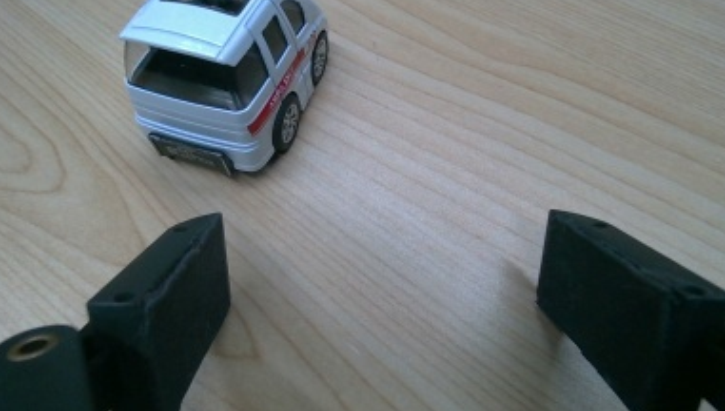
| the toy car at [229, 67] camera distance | 4 inches |
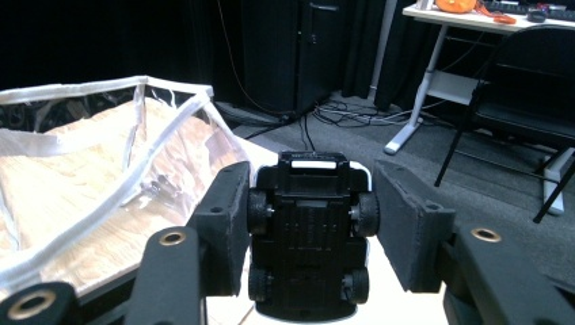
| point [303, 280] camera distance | 4 inches |
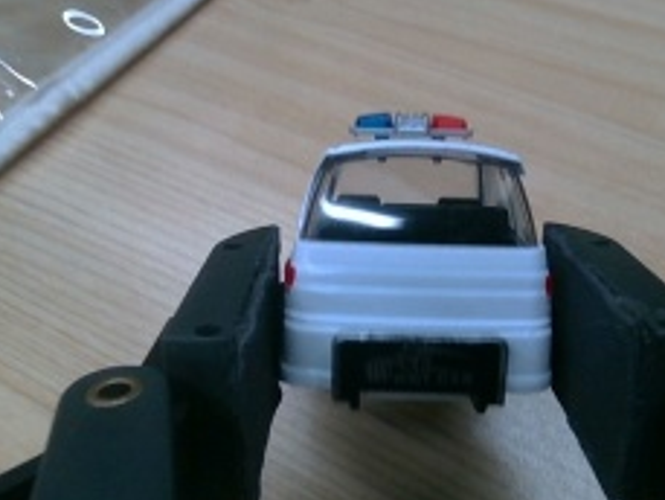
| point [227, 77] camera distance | 8 inches |
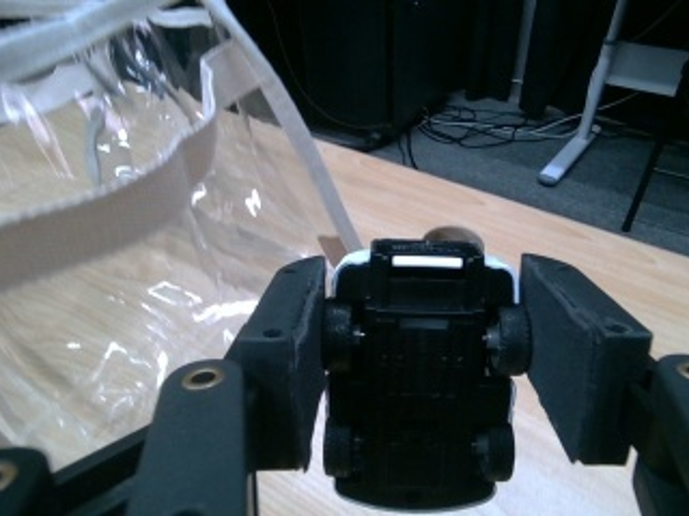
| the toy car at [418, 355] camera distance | 4 inches |
